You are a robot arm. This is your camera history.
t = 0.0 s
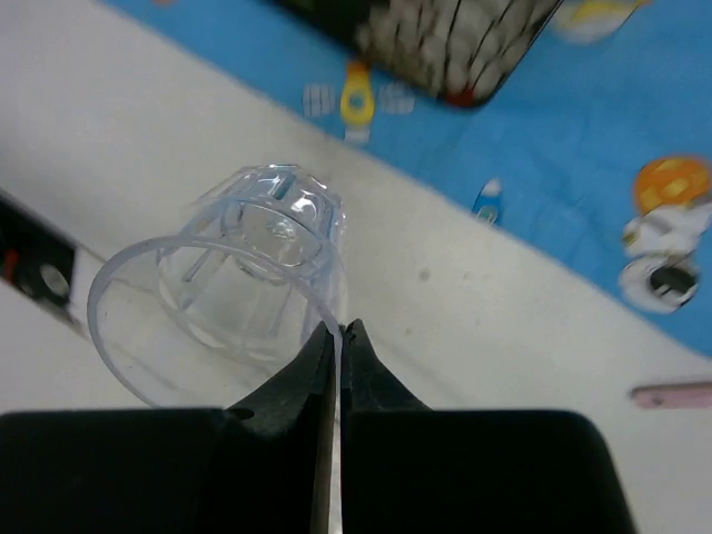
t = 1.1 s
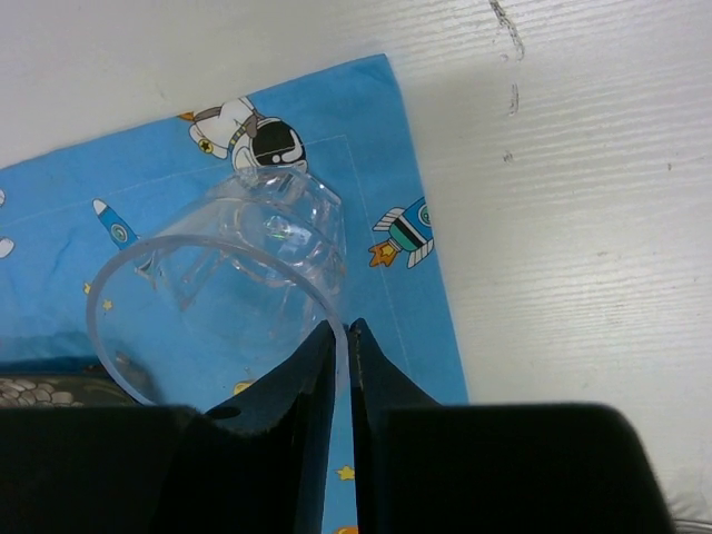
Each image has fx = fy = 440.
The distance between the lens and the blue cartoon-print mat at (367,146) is 19.5 centimetres.
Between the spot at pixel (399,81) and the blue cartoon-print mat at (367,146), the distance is 3.0 centimetres.
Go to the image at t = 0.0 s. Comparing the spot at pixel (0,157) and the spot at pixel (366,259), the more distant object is the spot at pixel (0,157).
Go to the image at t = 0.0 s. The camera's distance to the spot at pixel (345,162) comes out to 27.8 centimetres.
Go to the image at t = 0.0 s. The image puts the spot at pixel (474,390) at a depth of 31.5 centimetres.
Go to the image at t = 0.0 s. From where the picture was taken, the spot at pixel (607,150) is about 22.4 centimetres away.
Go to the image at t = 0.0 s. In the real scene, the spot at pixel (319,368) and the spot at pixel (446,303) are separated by 20.8 centimetres, point to point.
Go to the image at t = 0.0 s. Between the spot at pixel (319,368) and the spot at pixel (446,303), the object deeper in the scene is the spot at pixel (446,303).
